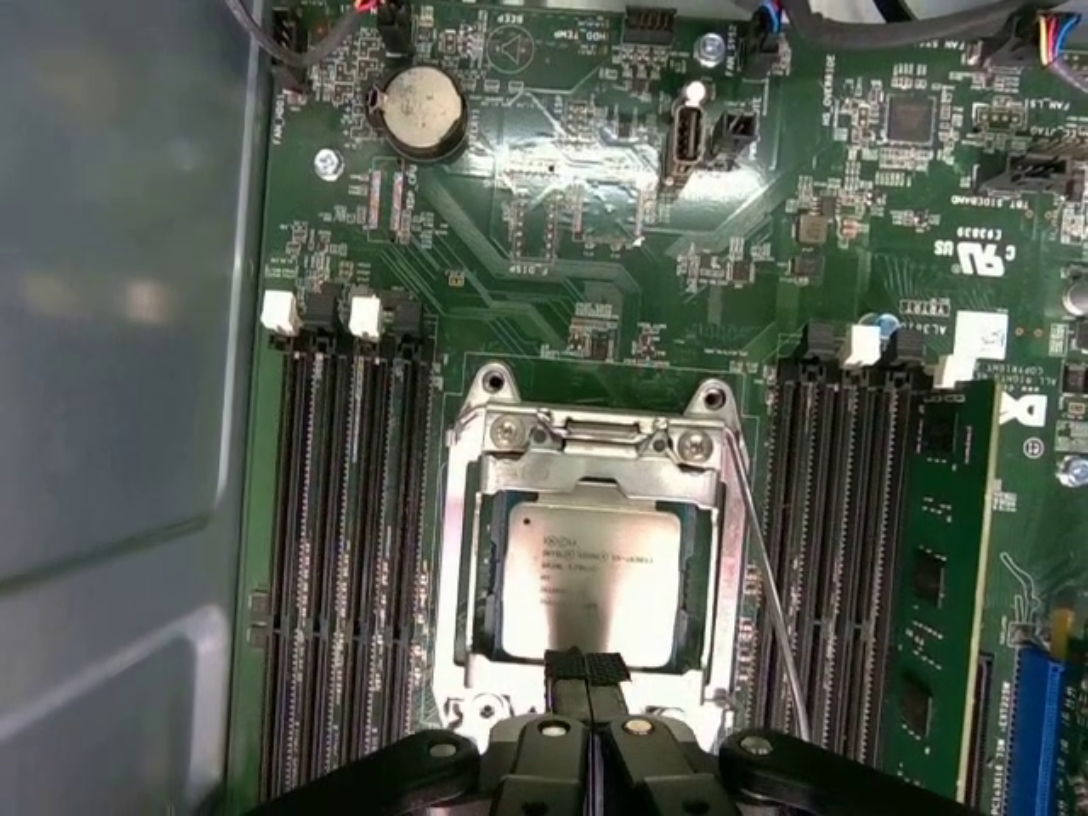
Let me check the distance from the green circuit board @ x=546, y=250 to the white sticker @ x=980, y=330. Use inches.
roughly 4.4 in
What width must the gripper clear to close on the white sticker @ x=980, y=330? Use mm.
roughly 13 mm
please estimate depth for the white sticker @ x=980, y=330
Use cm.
roughly 16.9 cm
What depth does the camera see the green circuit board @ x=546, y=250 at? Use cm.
roughly 17.1 cm
